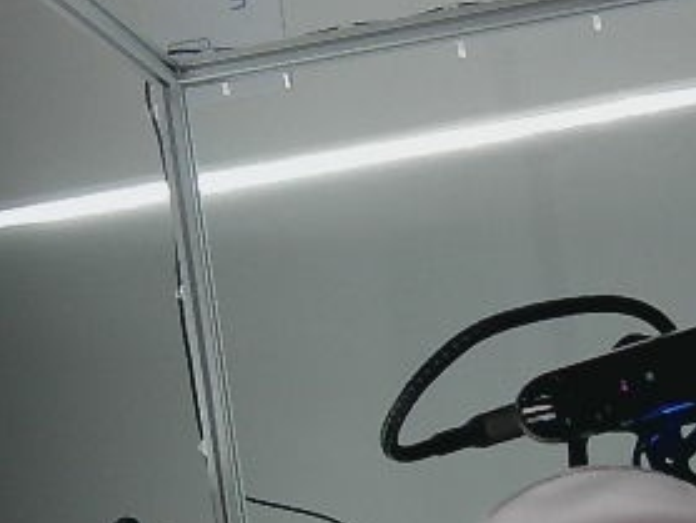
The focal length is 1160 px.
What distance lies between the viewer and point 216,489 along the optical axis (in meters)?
1.448

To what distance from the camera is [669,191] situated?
2288mm

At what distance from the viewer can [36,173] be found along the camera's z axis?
2748 mm

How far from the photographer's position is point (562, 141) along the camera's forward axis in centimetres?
235.5

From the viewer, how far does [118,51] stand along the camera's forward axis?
1.414m

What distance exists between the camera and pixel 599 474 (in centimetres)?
29.6

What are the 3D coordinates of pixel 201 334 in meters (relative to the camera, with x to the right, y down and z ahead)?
(-0.179, 0.091, 1.473)

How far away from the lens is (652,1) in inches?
55.98

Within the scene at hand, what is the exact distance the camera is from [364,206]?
2.440m

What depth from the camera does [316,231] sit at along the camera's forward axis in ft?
8.063
